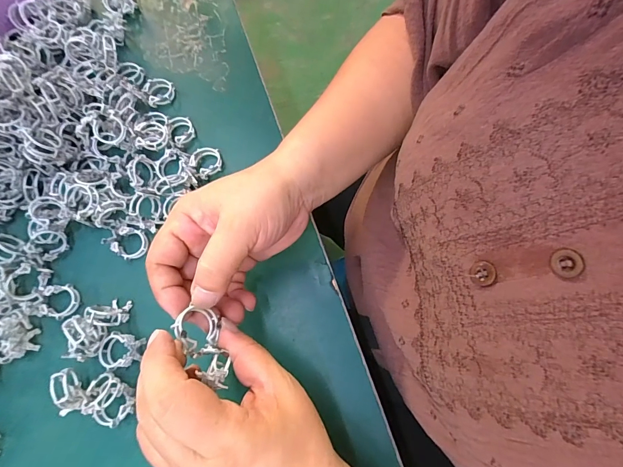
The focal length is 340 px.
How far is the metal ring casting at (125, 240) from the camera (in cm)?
28.9
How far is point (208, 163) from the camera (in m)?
0.299
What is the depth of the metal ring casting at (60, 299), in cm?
27.8
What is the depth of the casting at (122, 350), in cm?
26.1
